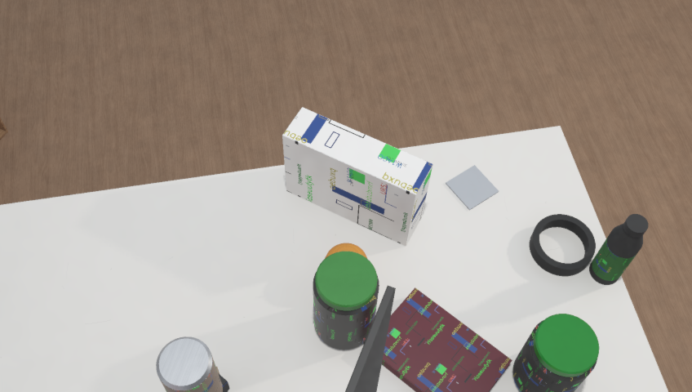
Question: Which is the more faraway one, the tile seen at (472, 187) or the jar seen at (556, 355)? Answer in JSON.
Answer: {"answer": "tile"}

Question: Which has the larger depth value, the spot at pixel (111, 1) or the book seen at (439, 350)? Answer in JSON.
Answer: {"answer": "spot at pixel (111, 1)"}

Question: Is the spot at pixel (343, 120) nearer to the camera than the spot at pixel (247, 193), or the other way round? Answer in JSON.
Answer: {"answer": "spot at pixel (247, 193)"}

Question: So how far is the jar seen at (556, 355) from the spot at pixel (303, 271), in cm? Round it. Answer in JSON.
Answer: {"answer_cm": 40}

